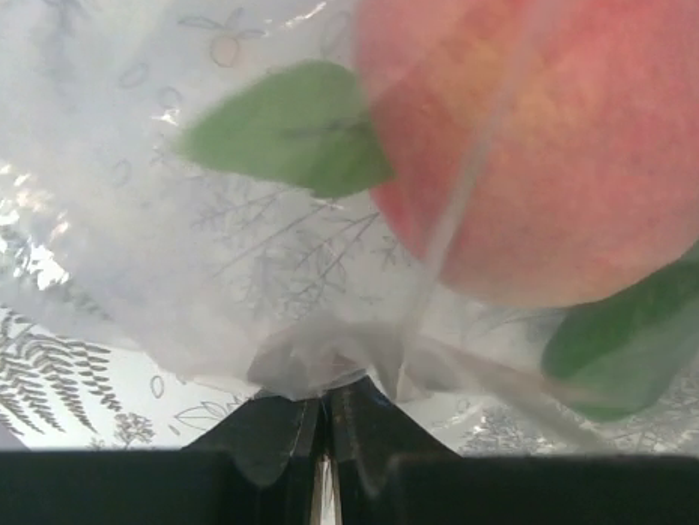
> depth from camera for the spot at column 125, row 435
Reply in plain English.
Estimated at 0.251 m.
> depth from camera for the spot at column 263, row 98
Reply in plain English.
Estimated at 0.158 m.
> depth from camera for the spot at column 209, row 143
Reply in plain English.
Estimated at 0.168 m.
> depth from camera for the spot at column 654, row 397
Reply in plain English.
Estimated at 0.184 m.
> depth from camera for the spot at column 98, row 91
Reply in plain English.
Estimated at 0.166 m.
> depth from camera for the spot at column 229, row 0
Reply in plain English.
Estimated at 0.146 m.
